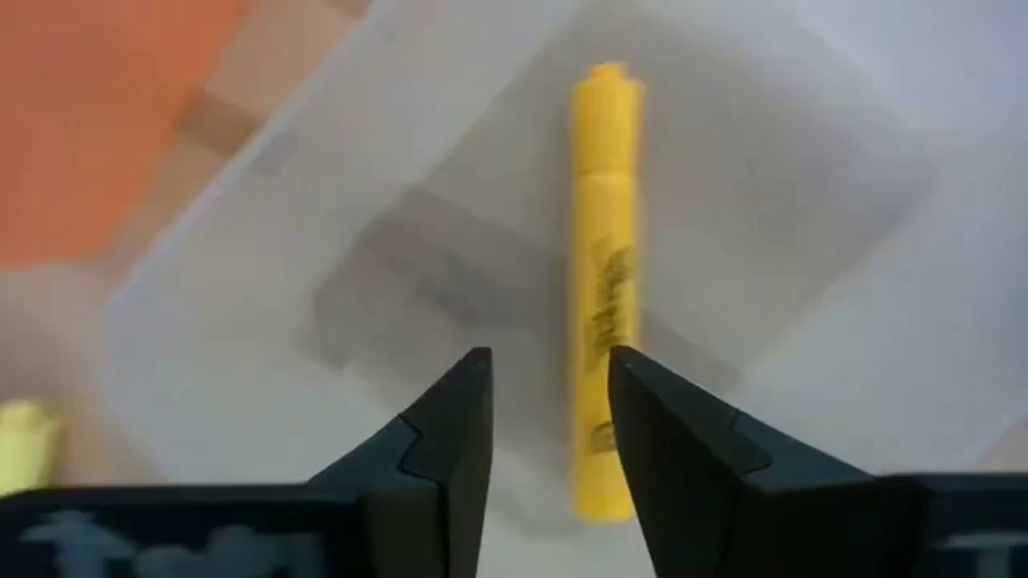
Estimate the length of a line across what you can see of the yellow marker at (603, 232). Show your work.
Actual size ≈ 12.2 cm
Edges: (600, 521), (606, 65)
Size in the image = √((606 − 600)² + (521 − 65)²) = 456 px
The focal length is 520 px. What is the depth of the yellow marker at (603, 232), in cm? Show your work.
Depth = focal length × actual size ÷ size in the image = 520 × 12.2 ÷ 456 = 13.9 cm
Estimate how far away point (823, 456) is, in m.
0.065
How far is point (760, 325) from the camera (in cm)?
15.4
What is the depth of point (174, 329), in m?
0.167
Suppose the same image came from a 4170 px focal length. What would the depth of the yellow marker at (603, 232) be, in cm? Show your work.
Depth = focal length × actual size ÷ size in the image = 4170 × 12.2 ÷ 456 = 111.6 cm
